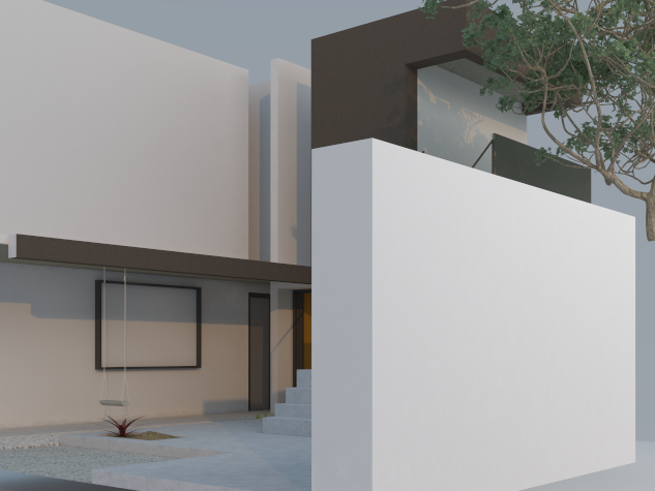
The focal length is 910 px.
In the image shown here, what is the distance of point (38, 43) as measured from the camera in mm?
12797

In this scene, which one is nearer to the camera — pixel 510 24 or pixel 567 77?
pixel 510 24

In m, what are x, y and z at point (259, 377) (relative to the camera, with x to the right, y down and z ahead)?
(-1.18, 2.28, 15.62)

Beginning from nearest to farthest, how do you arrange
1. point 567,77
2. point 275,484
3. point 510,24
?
1. point 275,484
2. point 510,24
3. point 567,77

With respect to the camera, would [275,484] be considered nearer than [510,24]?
Yes

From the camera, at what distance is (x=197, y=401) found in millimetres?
14412

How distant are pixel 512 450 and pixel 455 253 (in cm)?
163

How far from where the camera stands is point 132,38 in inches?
554

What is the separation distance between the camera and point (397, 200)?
19.1 ft

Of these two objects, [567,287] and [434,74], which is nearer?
[567,287]

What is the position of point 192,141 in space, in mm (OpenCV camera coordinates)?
(-2140, -1645, 14826)

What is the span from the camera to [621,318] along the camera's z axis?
849 centimetres

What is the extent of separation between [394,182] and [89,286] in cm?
824

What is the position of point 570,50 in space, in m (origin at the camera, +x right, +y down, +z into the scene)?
(2.66, -2.12, 10.31)

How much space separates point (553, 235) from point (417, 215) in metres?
1.96

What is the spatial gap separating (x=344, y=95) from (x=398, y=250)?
8438 millimetres

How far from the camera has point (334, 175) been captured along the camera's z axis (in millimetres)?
5824

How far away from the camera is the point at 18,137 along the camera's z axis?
12.4m

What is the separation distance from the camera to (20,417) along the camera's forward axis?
11999 millimetres

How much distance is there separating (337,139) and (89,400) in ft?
17.4

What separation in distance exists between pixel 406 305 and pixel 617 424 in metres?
3.54

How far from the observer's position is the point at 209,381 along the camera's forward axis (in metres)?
14.7

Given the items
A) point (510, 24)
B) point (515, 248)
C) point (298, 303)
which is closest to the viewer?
point (515, 248)
